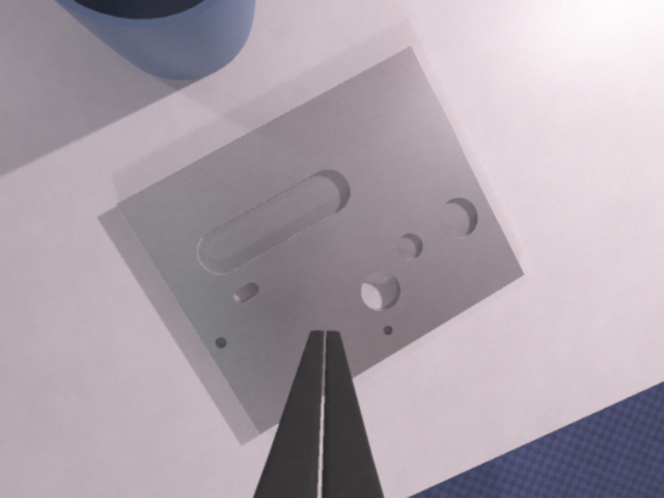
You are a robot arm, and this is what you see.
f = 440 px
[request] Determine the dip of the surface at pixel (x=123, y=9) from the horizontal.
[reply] 0°
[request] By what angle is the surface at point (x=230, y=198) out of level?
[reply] 0°
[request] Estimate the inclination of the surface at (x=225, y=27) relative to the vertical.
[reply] 3°
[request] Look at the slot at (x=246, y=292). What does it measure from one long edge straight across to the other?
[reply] 0.9 cm
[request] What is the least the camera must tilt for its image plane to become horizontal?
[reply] 9°
